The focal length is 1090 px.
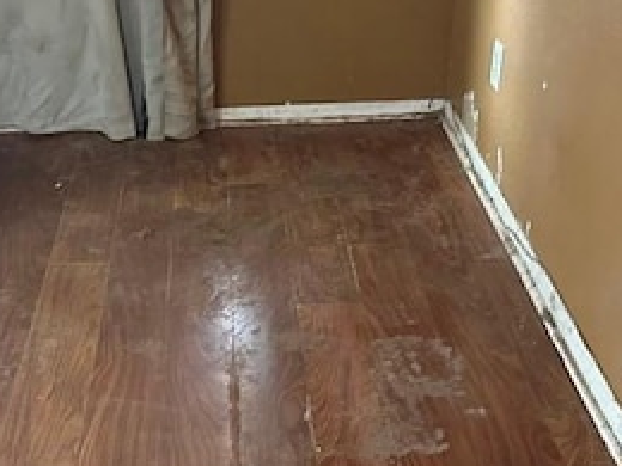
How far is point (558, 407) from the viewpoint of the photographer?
2190mm

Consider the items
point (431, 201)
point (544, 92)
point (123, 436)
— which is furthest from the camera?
point (431, 201)

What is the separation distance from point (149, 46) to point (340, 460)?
168 cm

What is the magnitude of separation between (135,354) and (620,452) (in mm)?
1014

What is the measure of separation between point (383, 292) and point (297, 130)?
3.47 ft

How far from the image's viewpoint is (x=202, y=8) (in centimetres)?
330

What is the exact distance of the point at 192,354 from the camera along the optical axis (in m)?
2.34

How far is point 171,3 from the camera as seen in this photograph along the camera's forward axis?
3.28m

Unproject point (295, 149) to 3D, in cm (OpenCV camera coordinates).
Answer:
(-5, -25, 335)

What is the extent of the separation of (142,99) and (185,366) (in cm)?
132

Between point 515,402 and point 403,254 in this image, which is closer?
point 515,402

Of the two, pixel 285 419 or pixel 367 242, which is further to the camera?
pixel 367 242

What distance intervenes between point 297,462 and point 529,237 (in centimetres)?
92

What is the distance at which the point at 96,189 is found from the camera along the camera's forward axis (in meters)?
3.07

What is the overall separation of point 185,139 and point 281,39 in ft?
1.42

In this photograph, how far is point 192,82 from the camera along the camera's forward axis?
11.1ft

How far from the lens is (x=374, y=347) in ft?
7.75

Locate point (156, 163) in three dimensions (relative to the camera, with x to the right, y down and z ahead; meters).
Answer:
(-0.46, -0.20, 3.25)

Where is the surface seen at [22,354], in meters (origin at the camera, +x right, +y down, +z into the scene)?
(-0.63, 0.27, 2.33)

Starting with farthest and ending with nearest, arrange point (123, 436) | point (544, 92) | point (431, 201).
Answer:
point (431, 201) > point (544, 92) > point (123, 436)

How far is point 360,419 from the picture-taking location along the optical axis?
2.14 meters

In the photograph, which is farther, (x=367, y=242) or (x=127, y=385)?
(x=367, y=242)

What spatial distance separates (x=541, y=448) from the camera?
2074 millimetres
